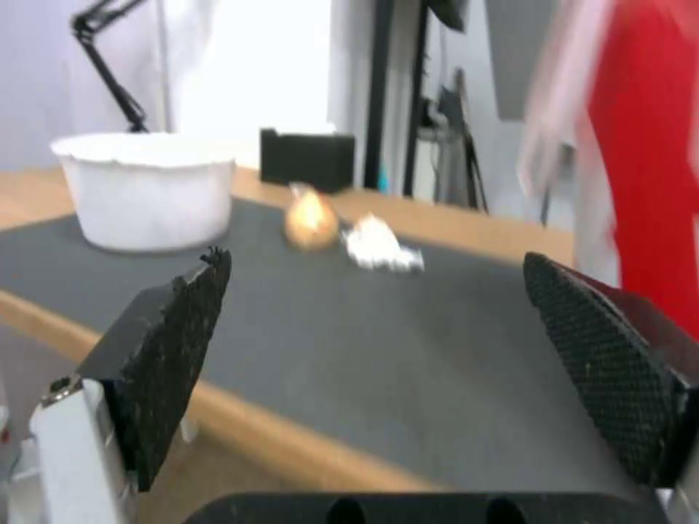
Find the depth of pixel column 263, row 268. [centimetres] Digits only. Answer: 44.7
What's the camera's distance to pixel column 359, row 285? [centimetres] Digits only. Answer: 42.5
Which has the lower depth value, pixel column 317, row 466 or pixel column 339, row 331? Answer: pixel column 317, row 466
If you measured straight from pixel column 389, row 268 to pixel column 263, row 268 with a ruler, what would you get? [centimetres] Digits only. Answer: 16.3
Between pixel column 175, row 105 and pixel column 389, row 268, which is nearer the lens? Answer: pixel column 389, row 268
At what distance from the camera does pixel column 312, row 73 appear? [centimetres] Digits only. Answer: 90.5
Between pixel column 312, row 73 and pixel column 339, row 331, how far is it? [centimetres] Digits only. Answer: 70.1
